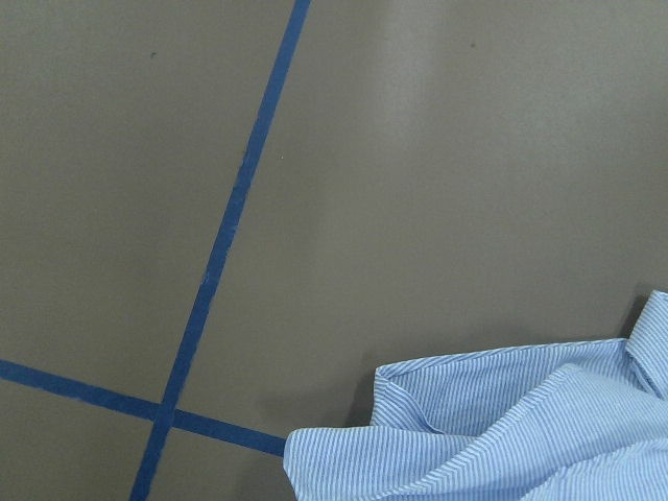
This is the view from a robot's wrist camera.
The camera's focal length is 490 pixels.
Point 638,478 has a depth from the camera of 26.3 centimetres.
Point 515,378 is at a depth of 29.4 centimetres.
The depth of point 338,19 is 32.7 centimetres.
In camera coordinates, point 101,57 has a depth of 30.9 centimetres.
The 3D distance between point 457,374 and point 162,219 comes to 20.1 centimetres.
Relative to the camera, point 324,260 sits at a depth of 29.8 centimetres.
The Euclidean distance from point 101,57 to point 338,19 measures 15.6 centimetres.
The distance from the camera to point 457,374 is 29.0 centimetres.
